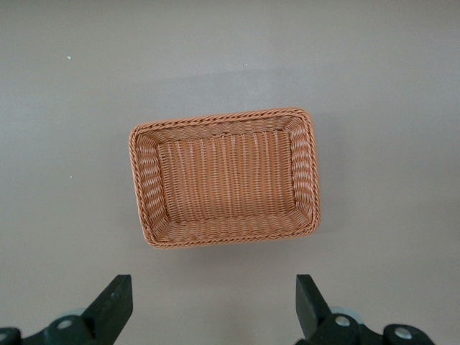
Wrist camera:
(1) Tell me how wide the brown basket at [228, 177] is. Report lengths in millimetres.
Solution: Around 331 millimetres across.
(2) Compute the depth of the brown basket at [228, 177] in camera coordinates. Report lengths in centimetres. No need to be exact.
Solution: Somewhere near 58 centimetres.
